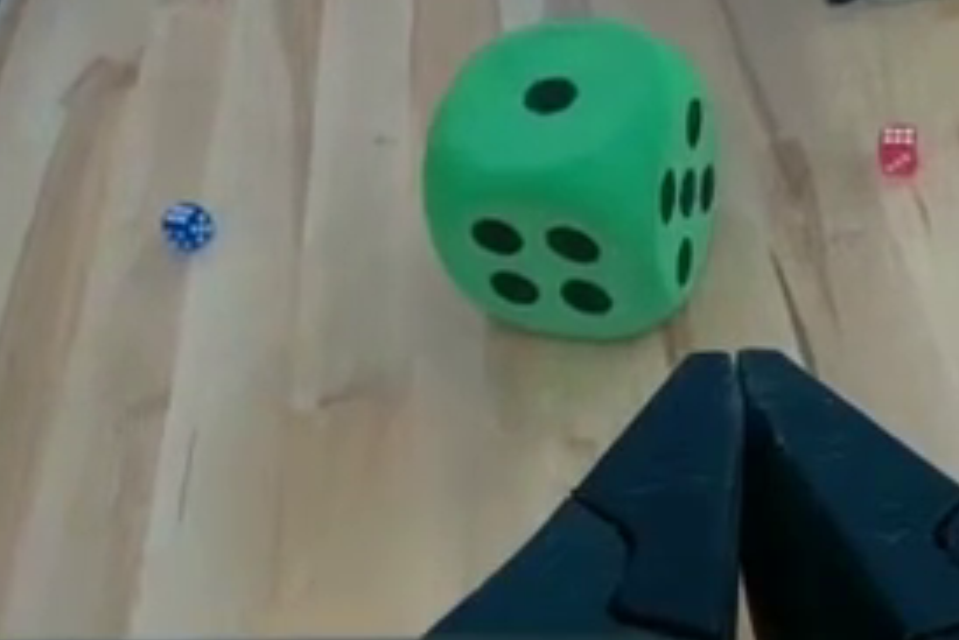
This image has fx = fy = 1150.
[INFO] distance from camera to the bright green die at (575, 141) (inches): 13.5
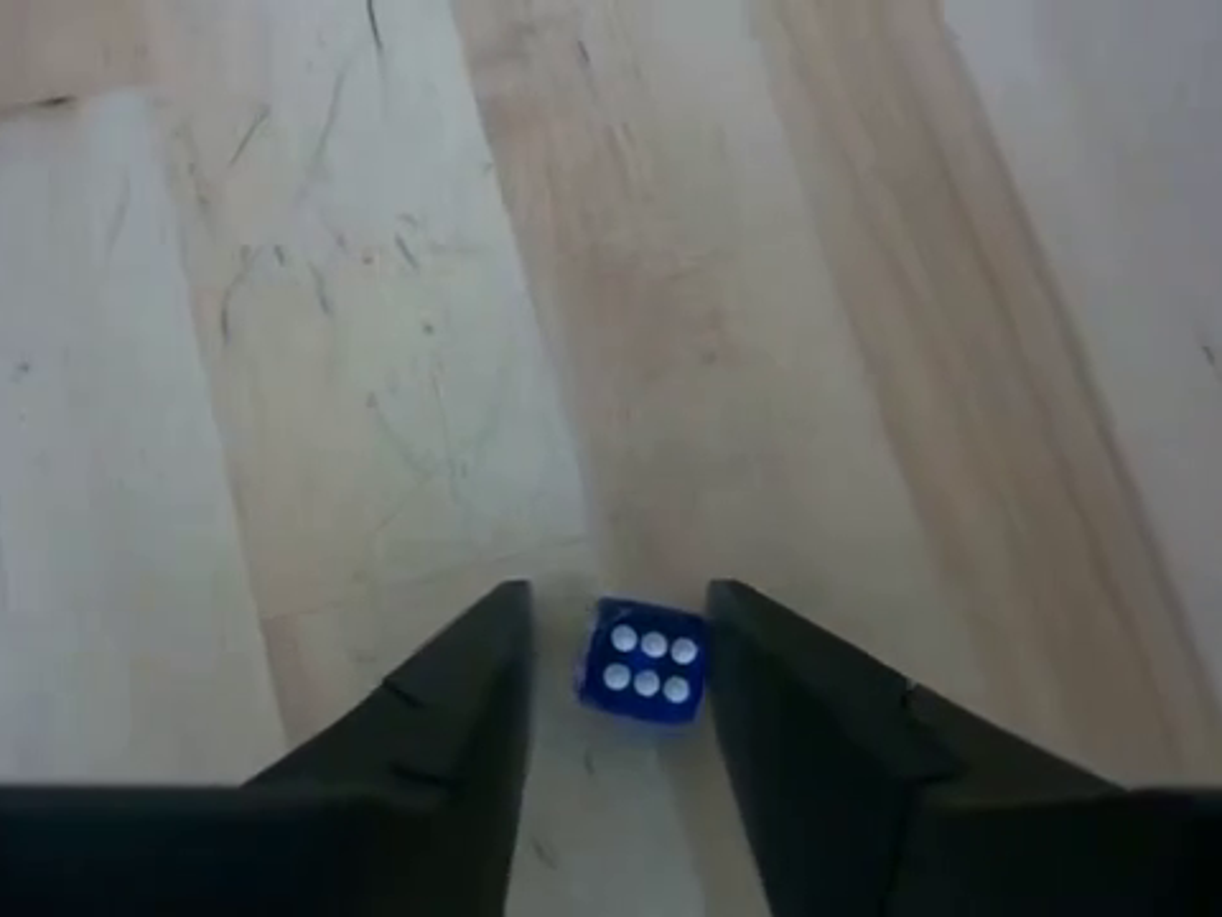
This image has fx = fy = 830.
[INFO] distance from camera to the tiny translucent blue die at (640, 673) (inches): 4.1
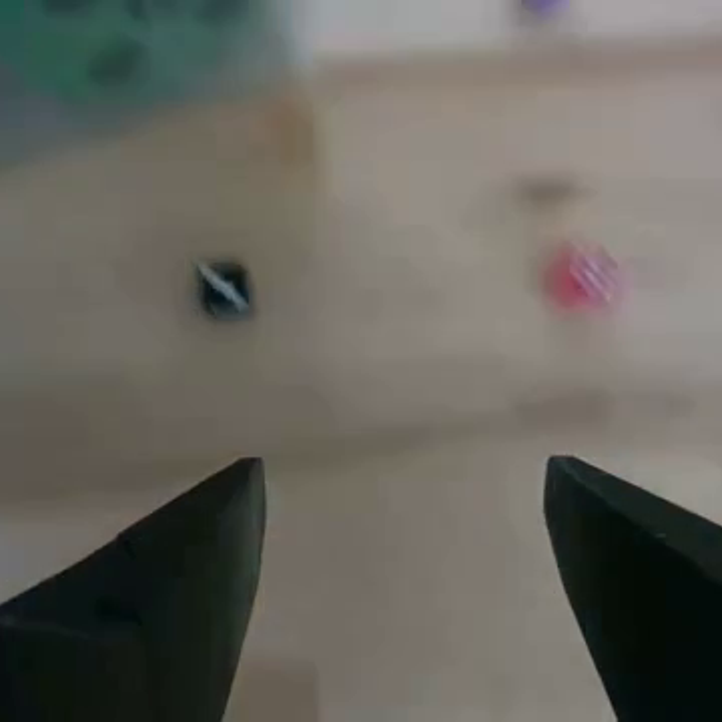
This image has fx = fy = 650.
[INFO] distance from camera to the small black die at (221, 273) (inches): 7.6
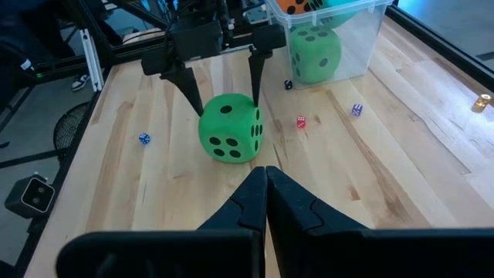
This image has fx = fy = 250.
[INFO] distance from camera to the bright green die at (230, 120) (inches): 13.5
